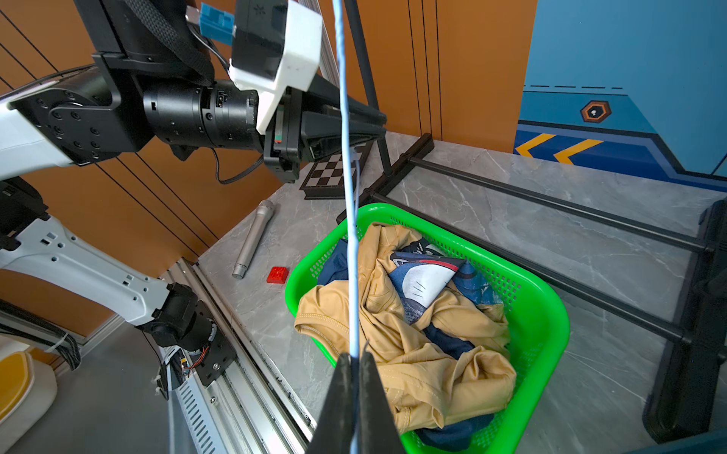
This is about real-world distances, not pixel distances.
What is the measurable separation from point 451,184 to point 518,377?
1.398 ft

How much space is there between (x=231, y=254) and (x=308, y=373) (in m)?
0.410

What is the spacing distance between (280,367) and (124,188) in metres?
0.557

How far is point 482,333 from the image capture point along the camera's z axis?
1.103 ft

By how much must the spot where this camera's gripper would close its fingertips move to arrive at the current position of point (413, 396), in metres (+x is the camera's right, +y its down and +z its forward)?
(0.058, 0.116, 0.164)

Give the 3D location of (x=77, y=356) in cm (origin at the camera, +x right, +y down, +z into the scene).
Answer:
(-67.0, 30.4, 61.1)

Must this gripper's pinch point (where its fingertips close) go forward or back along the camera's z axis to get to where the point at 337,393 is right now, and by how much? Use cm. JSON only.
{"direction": "back", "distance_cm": 2.2}

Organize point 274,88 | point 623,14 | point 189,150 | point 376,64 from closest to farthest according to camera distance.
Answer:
point 274,88, point 189,150, point 623,14, point 376,64

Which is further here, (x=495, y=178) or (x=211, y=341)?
(x=495, y=178)

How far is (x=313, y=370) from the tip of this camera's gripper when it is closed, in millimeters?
406

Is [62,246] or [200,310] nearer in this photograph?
[62,246]

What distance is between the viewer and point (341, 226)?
514mm

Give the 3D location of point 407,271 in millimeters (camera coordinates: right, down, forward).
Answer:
(71, 65, 351)

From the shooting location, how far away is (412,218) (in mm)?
474

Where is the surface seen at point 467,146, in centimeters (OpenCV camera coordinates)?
(31.7, -19.8, 72.5)

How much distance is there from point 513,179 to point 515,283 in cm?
32.5

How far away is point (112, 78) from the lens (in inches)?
7.66

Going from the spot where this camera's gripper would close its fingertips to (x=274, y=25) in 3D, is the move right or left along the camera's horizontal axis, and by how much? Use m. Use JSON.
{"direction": "left", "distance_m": 0.043}

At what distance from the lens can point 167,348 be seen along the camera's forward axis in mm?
548

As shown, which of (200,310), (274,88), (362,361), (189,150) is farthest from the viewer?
(200,310)

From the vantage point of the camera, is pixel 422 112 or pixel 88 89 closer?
pixel 88 89

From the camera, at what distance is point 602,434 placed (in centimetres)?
30.4

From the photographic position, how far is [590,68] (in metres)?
0.476

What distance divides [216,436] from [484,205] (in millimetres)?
652

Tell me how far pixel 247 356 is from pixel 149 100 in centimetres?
45.4

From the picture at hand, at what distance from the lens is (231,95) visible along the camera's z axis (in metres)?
0.216

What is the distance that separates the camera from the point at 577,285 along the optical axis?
383 mm
